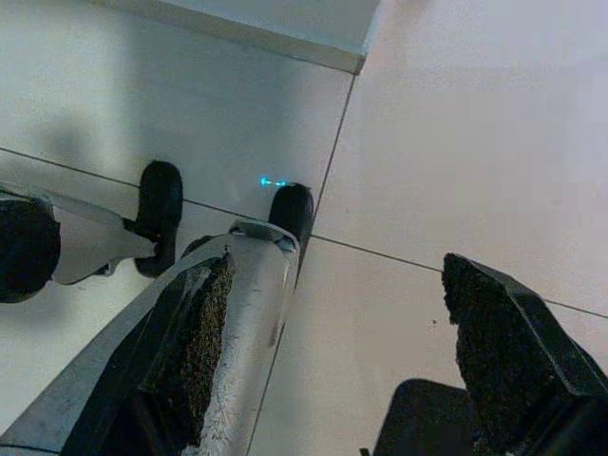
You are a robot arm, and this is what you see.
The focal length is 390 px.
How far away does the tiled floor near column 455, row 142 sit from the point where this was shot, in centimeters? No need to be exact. Approximately 61 cm
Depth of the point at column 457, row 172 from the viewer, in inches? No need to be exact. Approximately 24 in
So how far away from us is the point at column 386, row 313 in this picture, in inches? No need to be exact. Approximately 26 in
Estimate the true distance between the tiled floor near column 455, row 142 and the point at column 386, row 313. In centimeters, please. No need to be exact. Approximately 30 cm
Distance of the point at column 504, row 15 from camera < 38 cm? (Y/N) N
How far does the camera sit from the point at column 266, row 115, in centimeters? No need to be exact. Approximately 61 cm
